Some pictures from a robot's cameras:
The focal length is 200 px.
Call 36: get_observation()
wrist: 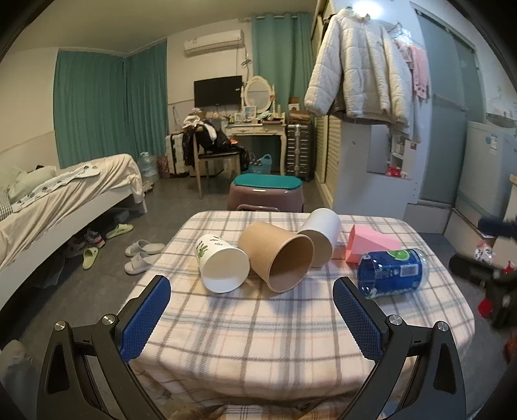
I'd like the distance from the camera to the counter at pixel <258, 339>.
In this image, the depth of the counter at pixel <258, 339> is roughly 0.7 ft.
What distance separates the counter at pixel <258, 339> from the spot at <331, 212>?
Straight-line distance, the counter at pixel <258, 339> to the spot at <331, 212>: 0.8 ft.
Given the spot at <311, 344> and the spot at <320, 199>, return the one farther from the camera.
Of the spot at <311, 344> and the spot at <320, 199>, the more remote from the camera is the spot at <320, 199>.
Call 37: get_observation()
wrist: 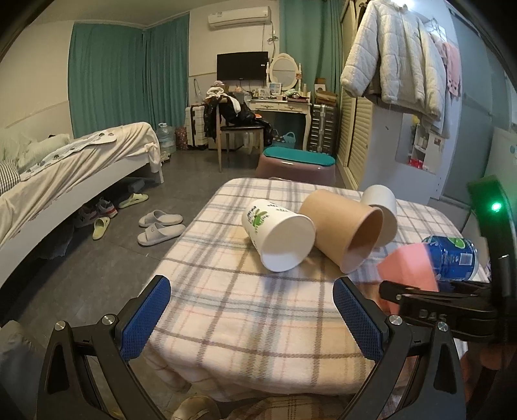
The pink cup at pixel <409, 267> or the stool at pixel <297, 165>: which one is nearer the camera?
Between the pink cup at pixel <409, 267> and the stool at pixel <297, 165>, the one closer to the camera is the pink cup.
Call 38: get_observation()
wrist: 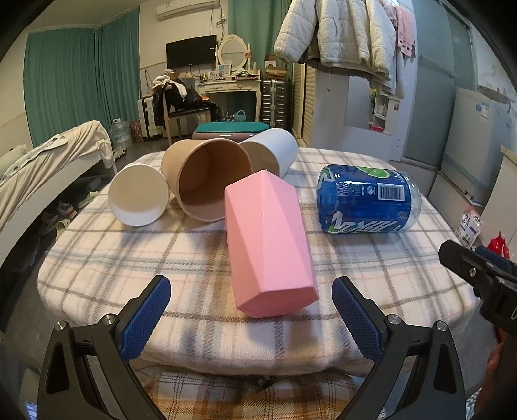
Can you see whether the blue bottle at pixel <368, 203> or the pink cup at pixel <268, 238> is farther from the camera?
Of the two, the blue bottle at pixel <368, 203> and the pink cup at pixel <268, 238>, the farther is the blue bottle.
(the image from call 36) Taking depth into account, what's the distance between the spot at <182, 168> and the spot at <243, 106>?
The spot at <243, 106> lies at a distance from the spot at <182, 168> of about 4.0 ft.
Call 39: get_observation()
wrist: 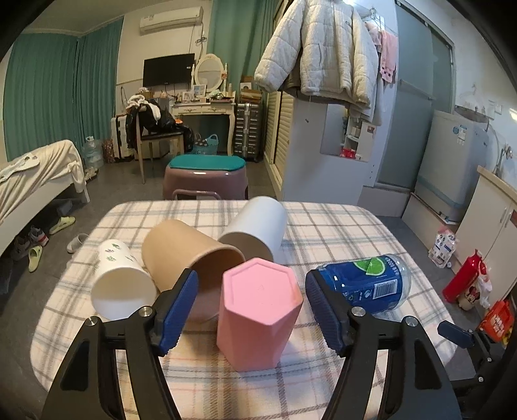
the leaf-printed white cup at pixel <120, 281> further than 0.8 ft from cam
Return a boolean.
false
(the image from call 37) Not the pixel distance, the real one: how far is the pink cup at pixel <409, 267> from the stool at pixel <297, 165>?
The stool at pixel <297, 165> lies at a distance from the pink cup at pixel <409, 267> of about 2.1 ft.
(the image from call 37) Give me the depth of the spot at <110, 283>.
From the lens, the spot at <110, 283> is about 2.5 ft away.
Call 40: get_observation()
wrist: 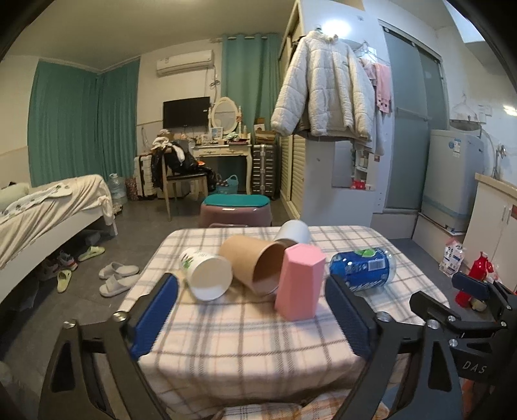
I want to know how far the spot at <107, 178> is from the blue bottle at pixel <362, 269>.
The distance separating the spot at <107, 178> and the blue bottle at pixel <362, 269> is roughly 12.9 ft.
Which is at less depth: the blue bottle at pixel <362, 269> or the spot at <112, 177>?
Looking at the blue bottle at pixel <362, 269> and the spot at <112, 177>, what sits nearer the lens is the blue bottle at pixel <362, 269>.
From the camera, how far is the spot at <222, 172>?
From the viewpoint of this photo, the spot at <222, 172> is 8.7 ft away.
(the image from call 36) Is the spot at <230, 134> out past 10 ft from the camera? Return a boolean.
false
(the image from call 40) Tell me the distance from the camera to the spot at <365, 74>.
The estimated depth of the spot at <365, 74> from the camera is 2.8 ft.
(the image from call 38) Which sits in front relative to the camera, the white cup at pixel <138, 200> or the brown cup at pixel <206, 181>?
When the white cup at pixel <138, 200> and the brown cup at pixel <206, 181> are compared by distance to the camera, the closer is the white cup.
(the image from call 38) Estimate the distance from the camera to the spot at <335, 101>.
The distance between the lens and the spot at <335, 101> is 3.1 ft.
